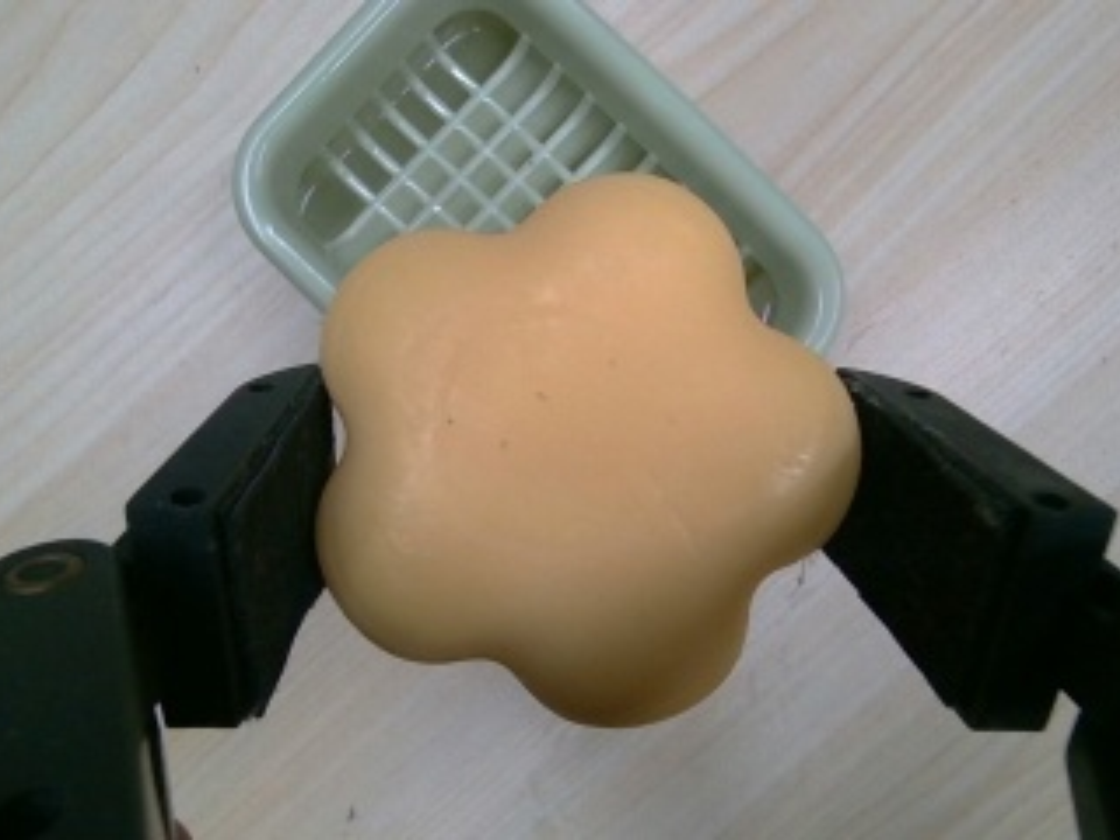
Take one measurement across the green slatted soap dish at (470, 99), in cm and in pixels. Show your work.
Actual size ≈ 11.0 cm
Edges: (246, 136), (769, 181)
Size in the image = √((769 - 246)² + (181 - 136)²) = 525 px
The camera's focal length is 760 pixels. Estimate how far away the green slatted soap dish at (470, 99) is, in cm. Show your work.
Depth = focal length × actual size / size in the image = 760 × 11.0 / 525 = 15.9 cm
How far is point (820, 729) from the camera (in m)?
0.196
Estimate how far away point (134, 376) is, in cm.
19.4
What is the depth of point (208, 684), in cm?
7.2
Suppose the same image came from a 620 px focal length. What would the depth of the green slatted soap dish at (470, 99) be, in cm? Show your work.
Depth = focal length × actual size / size in the image = 620 × 11.0 / 525 = 13.0 cm
